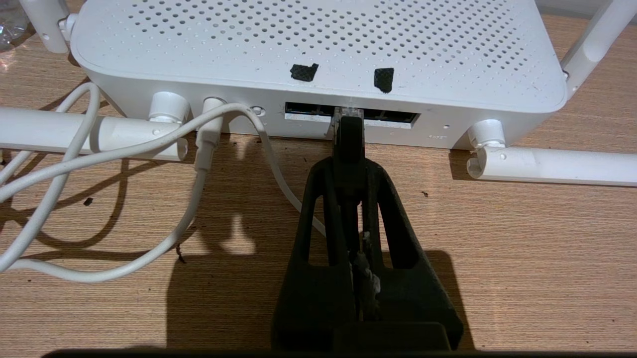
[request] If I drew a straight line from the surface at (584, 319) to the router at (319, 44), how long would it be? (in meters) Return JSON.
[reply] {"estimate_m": 0.157}
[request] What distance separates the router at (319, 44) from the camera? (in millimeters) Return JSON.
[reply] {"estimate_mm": 127}
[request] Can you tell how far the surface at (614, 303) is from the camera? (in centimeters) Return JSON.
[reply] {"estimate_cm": 13.9}
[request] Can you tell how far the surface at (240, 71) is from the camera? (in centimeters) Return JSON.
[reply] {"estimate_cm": 11.8}
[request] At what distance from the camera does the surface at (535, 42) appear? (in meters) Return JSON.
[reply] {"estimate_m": 0.144}
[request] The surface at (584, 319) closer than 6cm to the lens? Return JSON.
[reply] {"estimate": false}
